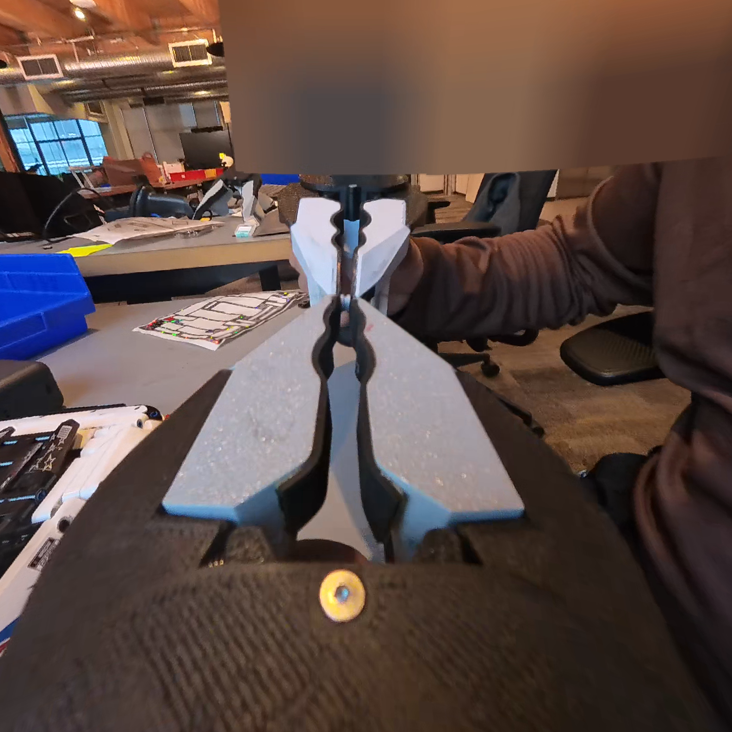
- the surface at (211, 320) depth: 19.1 inches
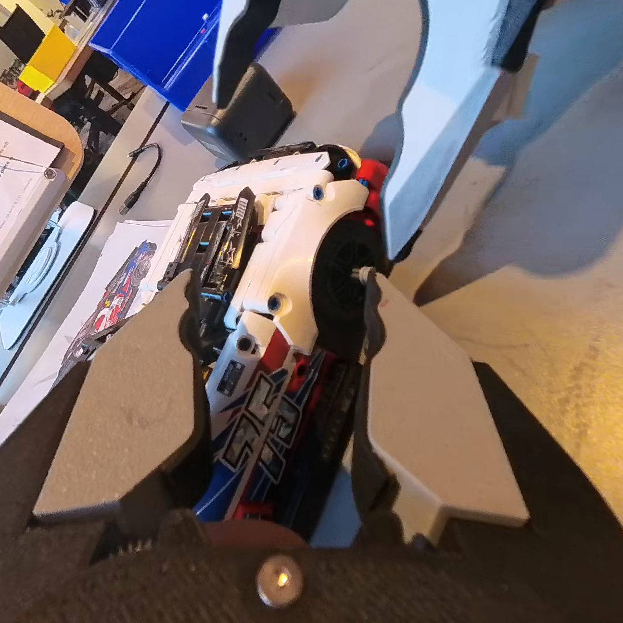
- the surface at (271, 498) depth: 5.7 inches
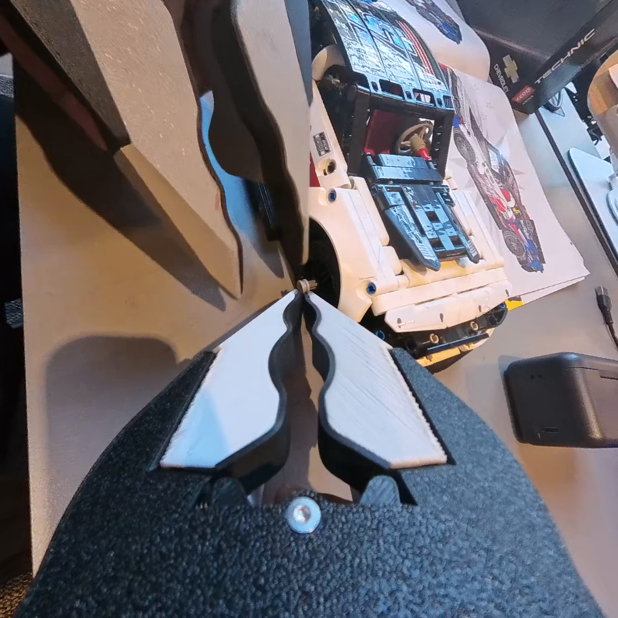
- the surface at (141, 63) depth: 3.3 inches
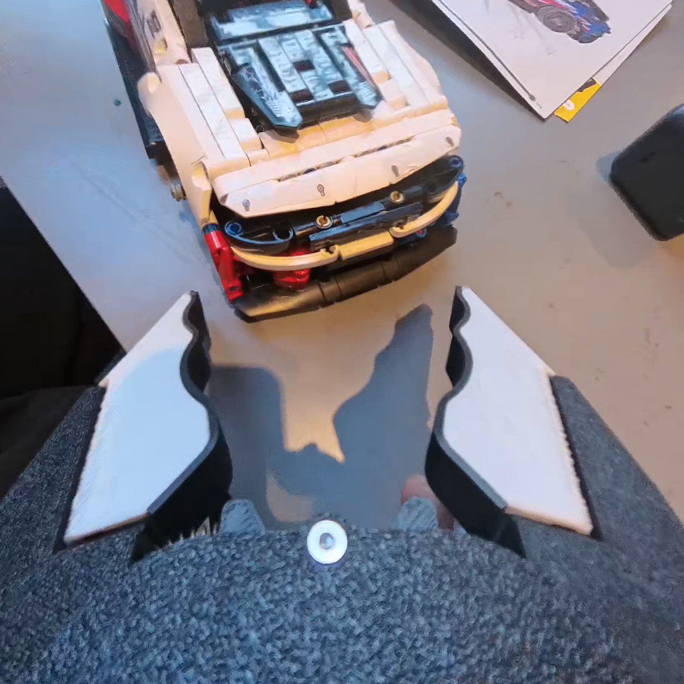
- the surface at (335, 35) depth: 5.4 inches
